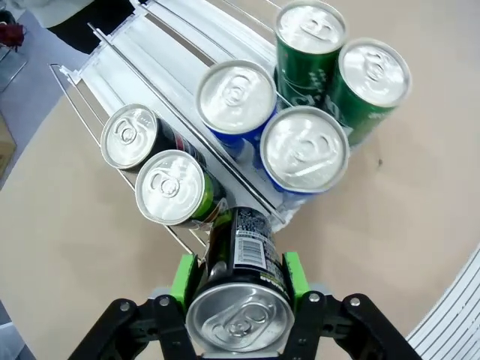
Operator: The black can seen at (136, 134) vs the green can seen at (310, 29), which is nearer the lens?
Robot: It looks like the green can is nearer.
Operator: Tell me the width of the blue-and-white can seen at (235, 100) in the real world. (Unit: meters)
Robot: 0.051 m wide.
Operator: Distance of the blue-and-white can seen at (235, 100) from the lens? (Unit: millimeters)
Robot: Somewhere near 162 mm.
